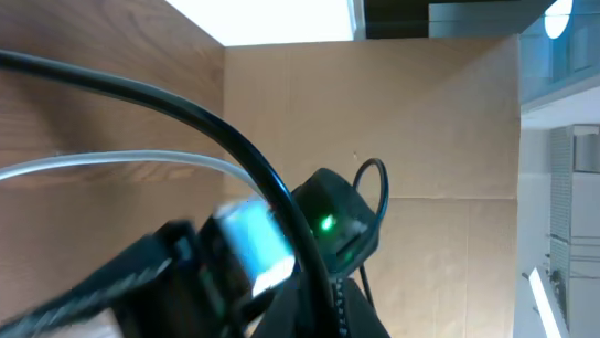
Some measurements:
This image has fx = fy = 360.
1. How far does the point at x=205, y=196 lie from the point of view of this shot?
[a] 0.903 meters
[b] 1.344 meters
a
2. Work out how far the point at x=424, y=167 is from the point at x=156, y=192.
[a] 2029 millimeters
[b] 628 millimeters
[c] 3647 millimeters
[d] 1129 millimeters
b
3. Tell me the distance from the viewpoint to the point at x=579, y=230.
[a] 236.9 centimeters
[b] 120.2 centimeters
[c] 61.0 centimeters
a
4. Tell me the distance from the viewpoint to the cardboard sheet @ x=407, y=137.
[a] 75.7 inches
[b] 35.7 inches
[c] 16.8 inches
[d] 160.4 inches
b
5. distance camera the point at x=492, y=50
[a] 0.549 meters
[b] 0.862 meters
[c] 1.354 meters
b
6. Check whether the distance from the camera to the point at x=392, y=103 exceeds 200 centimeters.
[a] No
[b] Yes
a
